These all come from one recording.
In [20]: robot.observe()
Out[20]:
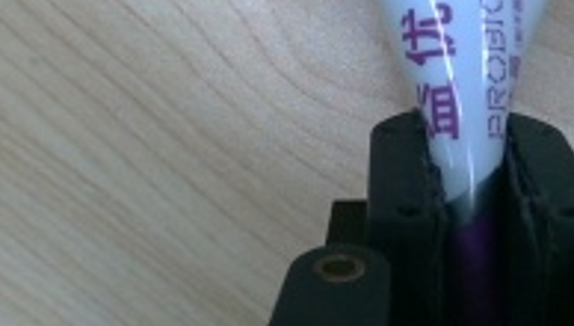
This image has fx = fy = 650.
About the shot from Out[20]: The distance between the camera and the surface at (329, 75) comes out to 14.0 centimeters.
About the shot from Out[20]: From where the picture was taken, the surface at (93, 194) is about 15.0 centimeters away.
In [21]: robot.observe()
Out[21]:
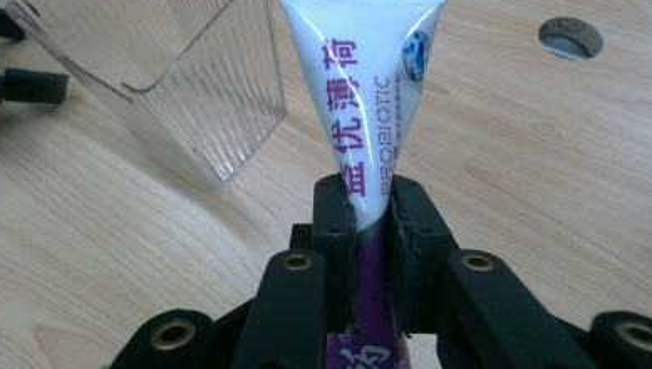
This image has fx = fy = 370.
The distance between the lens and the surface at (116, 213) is 24.9 centimeters.
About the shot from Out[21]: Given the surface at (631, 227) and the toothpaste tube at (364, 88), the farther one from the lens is the surface at (631, 227).
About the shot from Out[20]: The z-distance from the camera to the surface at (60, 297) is 14.9 centimeters.
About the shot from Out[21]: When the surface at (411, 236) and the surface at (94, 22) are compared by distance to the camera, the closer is the surface at (411, 236).
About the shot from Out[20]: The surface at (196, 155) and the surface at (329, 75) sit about 3.4 centimeters from each other.
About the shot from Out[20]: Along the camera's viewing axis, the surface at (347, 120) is 13.8 centimeters out.
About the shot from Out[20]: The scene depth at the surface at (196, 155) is 14.5 centimeters.
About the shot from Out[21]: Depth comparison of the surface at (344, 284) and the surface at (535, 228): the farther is the surface at (535, 228).
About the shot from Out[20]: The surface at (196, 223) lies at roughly 14.4 centimeters from the camera.
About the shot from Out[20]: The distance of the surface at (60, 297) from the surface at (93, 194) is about 2.3 centimeters.
